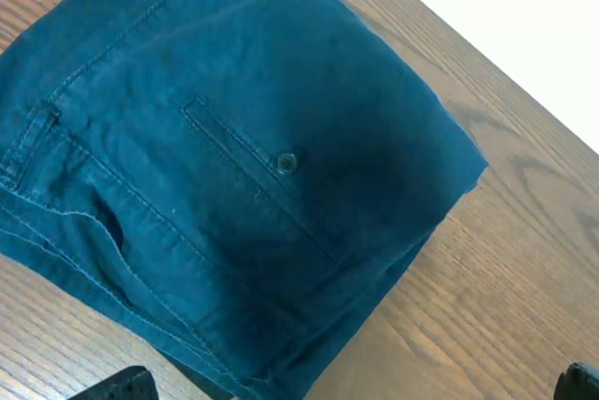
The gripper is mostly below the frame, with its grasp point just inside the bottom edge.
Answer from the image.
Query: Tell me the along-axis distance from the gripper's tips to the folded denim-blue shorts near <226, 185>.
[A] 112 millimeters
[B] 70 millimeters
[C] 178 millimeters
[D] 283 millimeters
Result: C
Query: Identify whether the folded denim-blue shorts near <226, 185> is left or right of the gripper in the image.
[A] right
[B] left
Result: B
